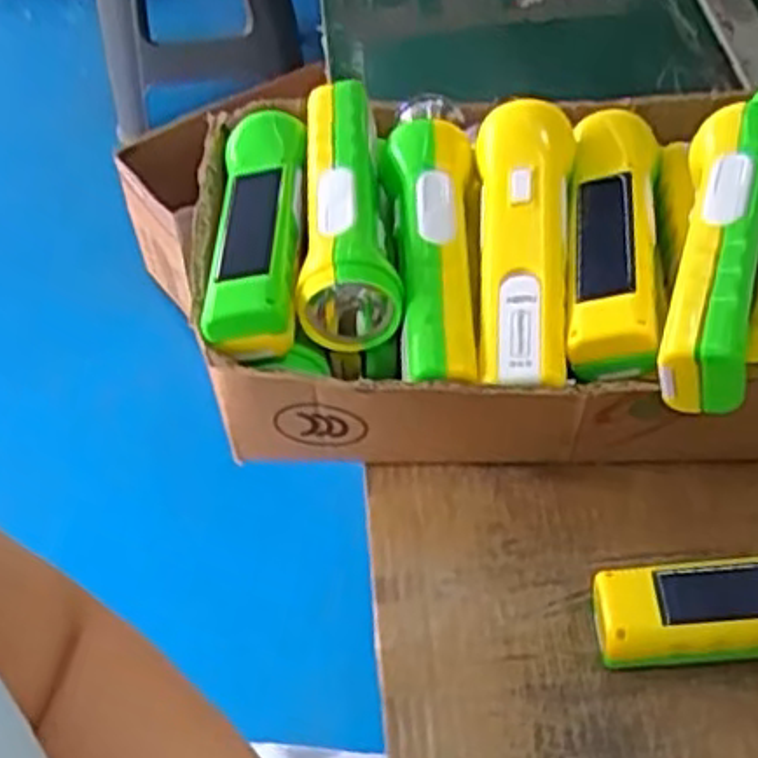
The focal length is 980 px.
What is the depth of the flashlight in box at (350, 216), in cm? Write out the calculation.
Edges: (350, 79), (348, 355)
Real size ≈ 14.5 cm
Apparent size = √((350 - 348)² + (355 - 79)²) = 276 px
Depth = focal length · real size / apparent size = 980 · 14.5 / 276 = 51.5 cm
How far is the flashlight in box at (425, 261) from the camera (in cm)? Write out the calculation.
Edges: (425, 108), (431, 383)
Real size ≈ 13.9 cm
Apparent size = √((431 - 425)² + (383 - 108)²) = 275 px
Depth = focal length · real size / apparent size = 980 · 13.9 / 275 = 49.5 cm
